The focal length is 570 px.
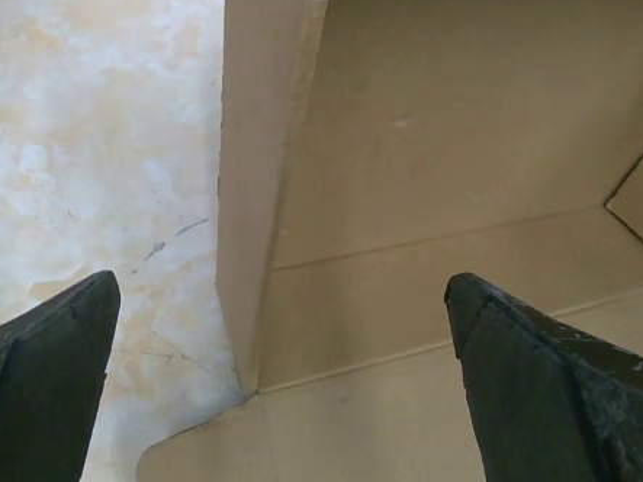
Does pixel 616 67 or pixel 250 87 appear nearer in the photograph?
pixel 250 87

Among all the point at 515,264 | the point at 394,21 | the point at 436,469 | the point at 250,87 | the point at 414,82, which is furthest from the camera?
the point at 515,264

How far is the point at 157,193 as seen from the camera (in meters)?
0.298

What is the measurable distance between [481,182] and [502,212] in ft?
0.129

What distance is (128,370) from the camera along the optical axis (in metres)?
0.269

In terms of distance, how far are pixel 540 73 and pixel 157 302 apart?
0.209 metres

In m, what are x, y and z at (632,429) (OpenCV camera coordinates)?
(0.040, 0.024, 0.076)

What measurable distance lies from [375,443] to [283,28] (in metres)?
0.192

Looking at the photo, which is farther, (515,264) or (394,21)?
(515,264)

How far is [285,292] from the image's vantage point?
28.6 cm

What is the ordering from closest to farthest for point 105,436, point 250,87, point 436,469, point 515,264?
point 250,87 → point 105,436 → point 436,469 → point 515,264

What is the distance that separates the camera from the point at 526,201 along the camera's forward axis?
0.323 metres

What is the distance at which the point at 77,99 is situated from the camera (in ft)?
0.997

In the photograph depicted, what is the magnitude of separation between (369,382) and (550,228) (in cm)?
15.2

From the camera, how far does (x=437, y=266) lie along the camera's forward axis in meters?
0.311

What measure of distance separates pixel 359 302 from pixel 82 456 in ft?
0.590

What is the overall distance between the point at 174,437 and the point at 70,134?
16.8 cm

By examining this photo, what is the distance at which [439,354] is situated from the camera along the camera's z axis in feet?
0.939

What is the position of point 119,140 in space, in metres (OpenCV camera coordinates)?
(-0.111, -0.055, 0.303)

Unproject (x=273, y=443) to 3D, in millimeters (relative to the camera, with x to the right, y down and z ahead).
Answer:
(-21, 88, 249)

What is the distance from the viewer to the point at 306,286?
0.288 m

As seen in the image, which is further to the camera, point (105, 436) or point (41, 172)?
point (41, 172)

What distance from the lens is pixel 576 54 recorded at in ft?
0.822
